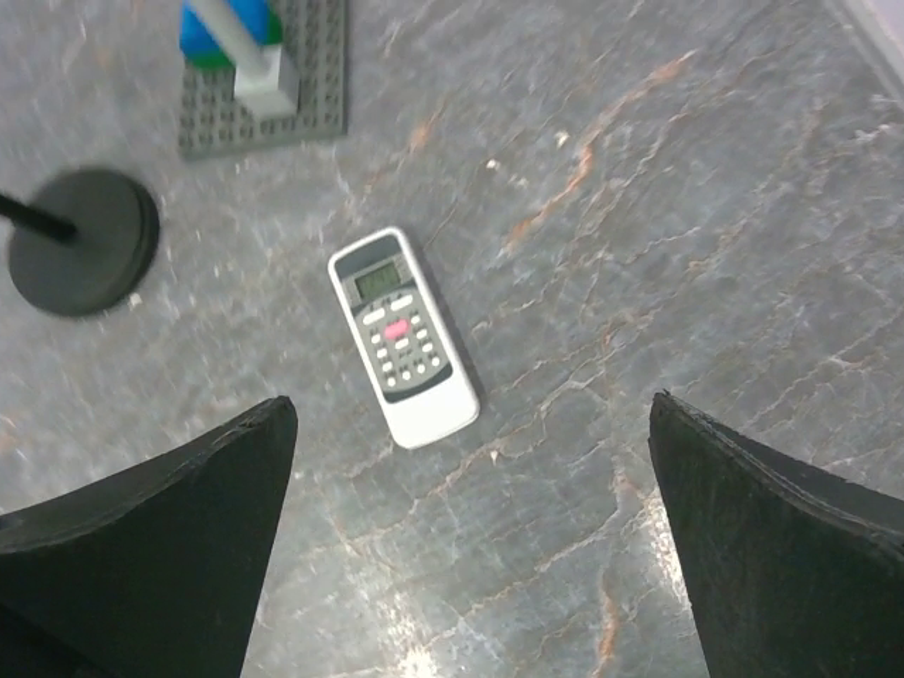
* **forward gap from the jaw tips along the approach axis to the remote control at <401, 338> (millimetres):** 153
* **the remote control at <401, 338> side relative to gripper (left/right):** left
